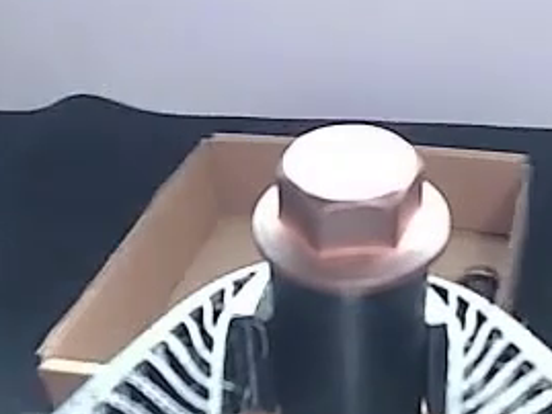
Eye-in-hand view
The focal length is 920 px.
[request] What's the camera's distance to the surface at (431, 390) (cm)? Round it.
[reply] around 12 cm
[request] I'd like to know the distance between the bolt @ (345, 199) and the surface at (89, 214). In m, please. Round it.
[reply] around 0.44 m
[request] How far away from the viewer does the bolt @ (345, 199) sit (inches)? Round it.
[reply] around 4 in
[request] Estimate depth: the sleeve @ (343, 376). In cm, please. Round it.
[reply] around 12 cm
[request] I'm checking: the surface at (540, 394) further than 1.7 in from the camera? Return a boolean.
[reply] true
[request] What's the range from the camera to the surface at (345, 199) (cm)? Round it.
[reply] around 10 cm
